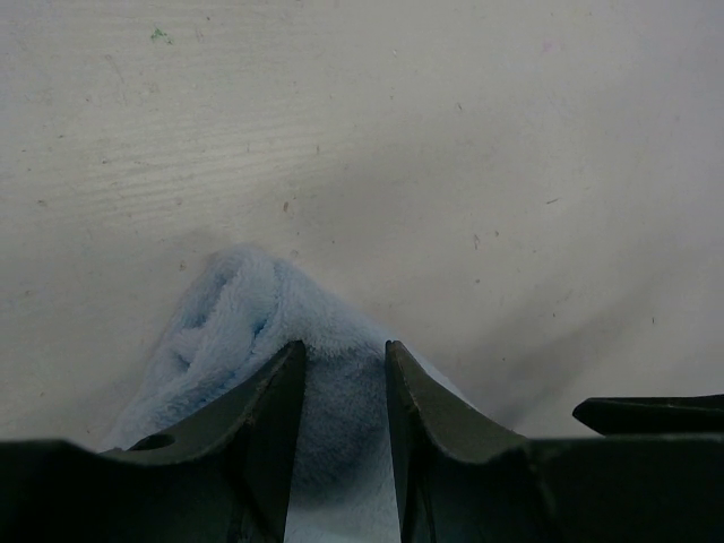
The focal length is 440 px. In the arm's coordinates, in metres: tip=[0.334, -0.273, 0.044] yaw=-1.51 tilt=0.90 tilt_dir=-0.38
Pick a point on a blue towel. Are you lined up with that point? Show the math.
Blue towel: at (252, 304)
Spot straight below the gripper: (341, 346)
Error right in the picture ≈ -0.029 m
Error up in the picture ≈ 0.015 m
Picture right, in the arm's axes = (cos(yaw), sin(yaw)) = (cos(-1.51), sin(-1.51)) = (0.061, -0.998)
Picture up, in the arm's axes = (-sin(yaw), cos(yaw)) = (0.998, 0.061)
Move = error right × picture right + error up × picture up = -0.029 × (0.061, -0.998) + 0.015 × (0.998, 0.061) = (0.013, 0.030) m
New position = tip + move = (0.334, -0.273) + (0.013, 0.030) = (0.347, -0.243) m
Distance to move = √(0.013² + 0.030²) = 0.033 m
Lined up (within 0.02 m)? 0.033 ≥ 0.02, so no
